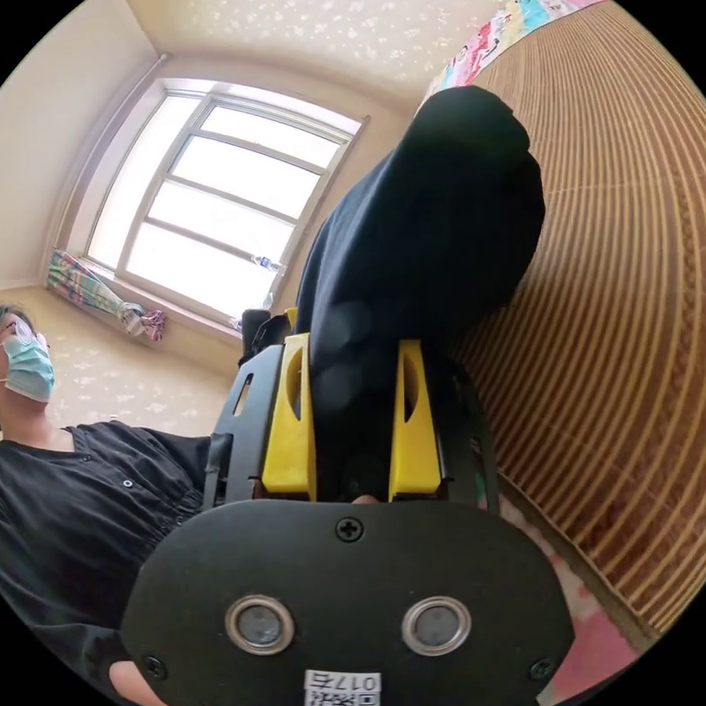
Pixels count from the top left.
the spot at (202,298) z distance from camera: 5.4 ft
the spot at (137,361) camera range: 4.0 ft
estimated 3D distance, the spot at (202,298) to the spot at (375,158): 5.5 ft
the spot at (186,513) camera range: 0.8 ft
the spot at (375,158) depth estimate: 4.5 ft
depth of the spot at (277,207): 5.2 ft
